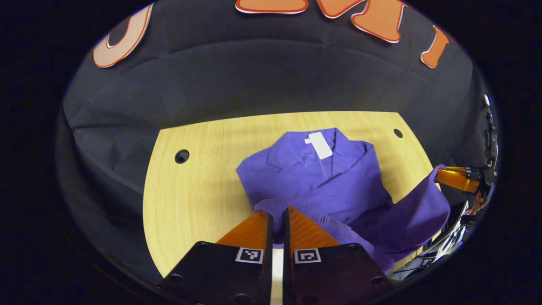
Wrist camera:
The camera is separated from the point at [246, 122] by 51.8 cm.
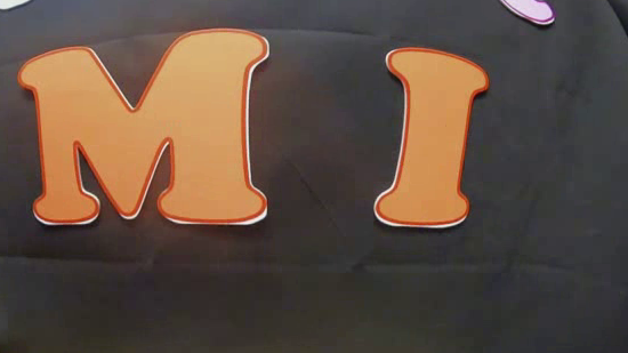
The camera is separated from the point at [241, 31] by 43.4 cm.
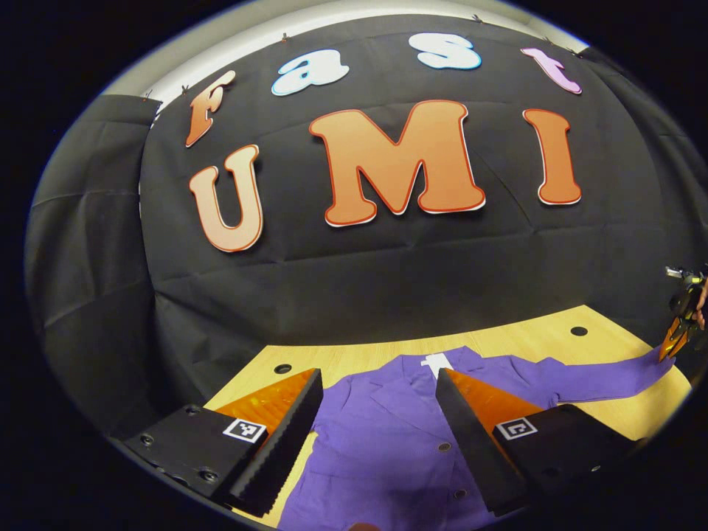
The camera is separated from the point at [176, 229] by 70.0 cm.
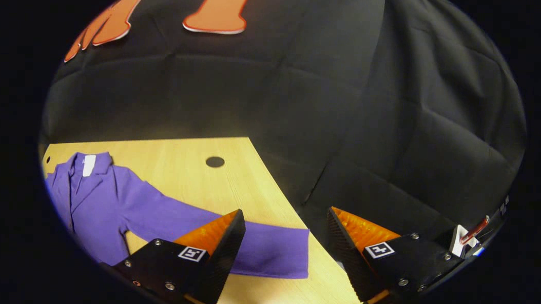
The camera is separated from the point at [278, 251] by 23.8 cm.
